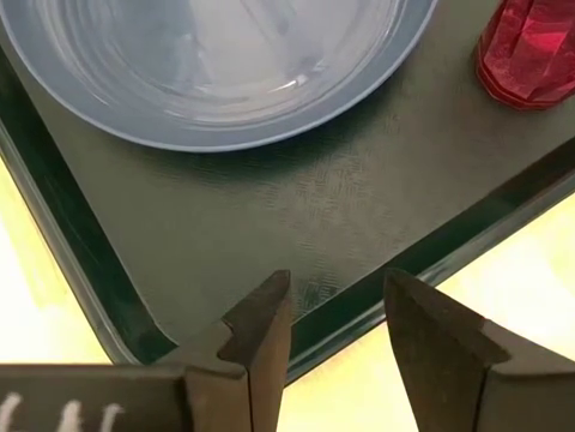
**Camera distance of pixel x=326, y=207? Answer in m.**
0.204 meters

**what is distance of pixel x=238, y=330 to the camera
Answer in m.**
0.069 meters

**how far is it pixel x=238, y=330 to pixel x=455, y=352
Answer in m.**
0.038 meters

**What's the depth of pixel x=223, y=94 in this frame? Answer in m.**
0.215 meters

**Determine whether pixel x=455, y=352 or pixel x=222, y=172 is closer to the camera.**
pixel x=455, y=352

